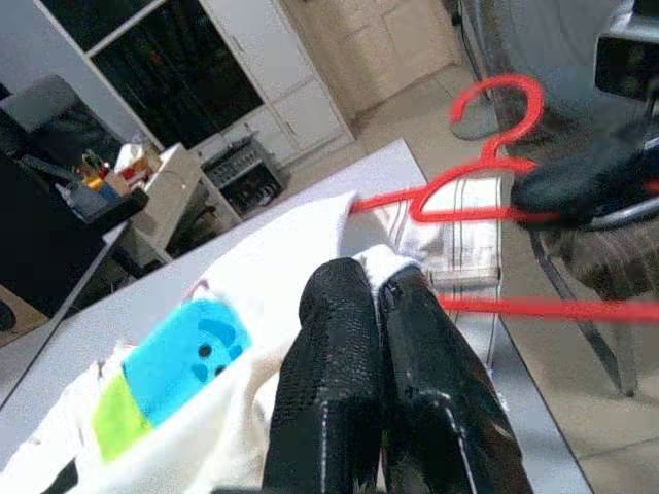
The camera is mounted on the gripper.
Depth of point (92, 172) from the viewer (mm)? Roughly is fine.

The depth is 1127 mm.

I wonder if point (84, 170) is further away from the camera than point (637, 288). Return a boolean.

True

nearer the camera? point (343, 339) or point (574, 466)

Point (343, 339) is nearer the lens.

